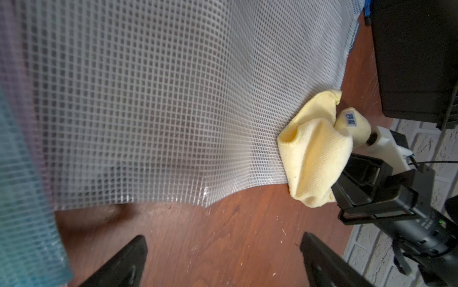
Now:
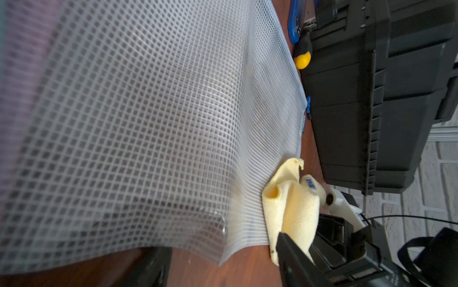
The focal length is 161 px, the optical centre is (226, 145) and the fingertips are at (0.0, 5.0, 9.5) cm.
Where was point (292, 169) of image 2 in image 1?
[326, 104]
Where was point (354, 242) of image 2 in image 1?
[387, 185]
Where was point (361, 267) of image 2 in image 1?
[387, 208]
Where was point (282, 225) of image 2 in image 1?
[301, 166]
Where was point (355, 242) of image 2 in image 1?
[389, 185]
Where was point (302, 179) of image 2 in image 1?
[341, 114]
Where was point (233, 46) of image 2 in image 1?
out of view
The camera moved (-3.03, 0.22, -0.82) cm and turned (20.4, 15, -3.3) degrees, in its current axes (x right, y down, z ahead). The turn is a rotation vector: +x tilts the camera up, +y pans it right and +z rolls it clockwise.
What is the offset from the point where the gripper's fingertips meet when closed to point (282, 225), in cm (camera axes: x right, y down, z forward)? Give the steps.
In image 1: (301, 166)
Lens distortion: small
With the camera's turn undone = (301, 166) rotated by (-20.4, -15, 3.3) degrees = (257, 229)
Parallax in x = 257 - 282 = -25 px
Pixels from centre = 257 - 226 = 31 px
Depth = (focal length * move right - pixels from centre * move ahead) / parallax = (161 * (-3.03) - 31 * (-0.82)) / (-25) = (-487.83 - (-25.42)) / (-25) = -462.41 / (-25) = 18.5 cm
Right of the camera: about 6.4 cm
Down from the camera: about 8.6 cm
From the fingertips = (right, down, depth) - fingertips = (6.4, 8.6, 18.5) - (0.0, 5.0, 9.5) = (6.4, 3.6, 9.0) cm
Between the fingers? no
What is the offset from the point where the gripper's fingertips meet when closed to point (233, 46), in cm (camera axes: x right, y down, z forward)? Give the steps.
In image 1: out of view, so can't triangulate
Depth: about 11.2 cm
Right of the camera: about 0.5 cm
Down from the camera: about -6.5 cm
From the fingertips = (right, down, depth) - fingertips = (0.5, -6.5, 11.2) - (0.0, 5.0, 9.5) = (0.5, -11.5, 1.7) cm
Between the fingers? no
